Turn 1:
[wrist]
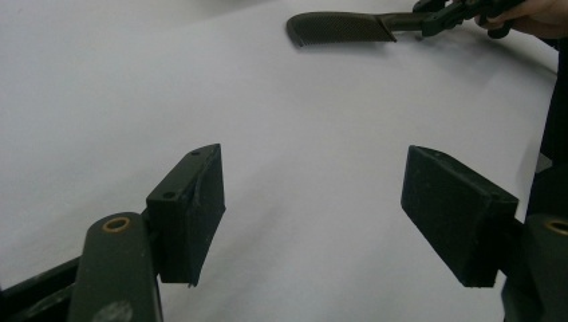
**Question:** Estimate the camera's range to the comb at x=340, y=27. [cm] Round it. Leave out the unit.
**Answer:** 28

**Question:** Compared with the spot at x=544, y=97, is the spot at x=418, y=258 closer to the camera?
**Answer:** Yes.

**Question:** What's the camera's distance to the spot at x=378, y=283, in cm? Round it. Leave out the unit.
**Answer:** 15

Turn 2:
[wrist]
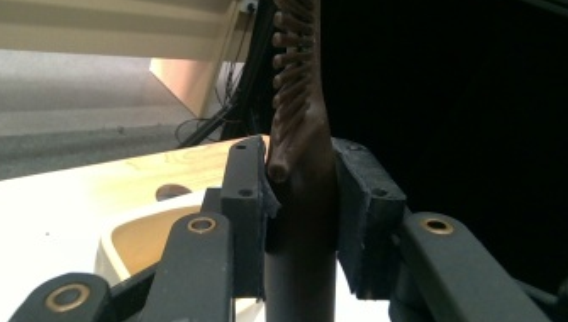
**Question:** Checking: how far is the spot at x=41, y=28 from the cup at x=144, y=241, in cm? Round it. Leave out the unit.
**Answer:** 141

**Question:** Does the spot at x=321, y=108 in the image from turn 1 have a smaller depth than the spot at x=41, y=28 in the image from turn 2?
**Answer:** Yes.

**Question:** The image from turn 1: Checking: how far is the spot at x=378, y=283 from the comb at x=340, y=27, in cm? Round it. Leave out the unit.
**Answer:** 23

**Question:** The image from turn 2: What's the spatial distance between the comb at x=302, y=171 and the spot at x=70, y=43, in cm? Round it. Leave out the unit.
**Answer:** 159

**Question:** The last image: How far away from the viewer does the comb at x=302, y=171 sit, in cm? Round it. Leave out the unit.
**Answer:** 9

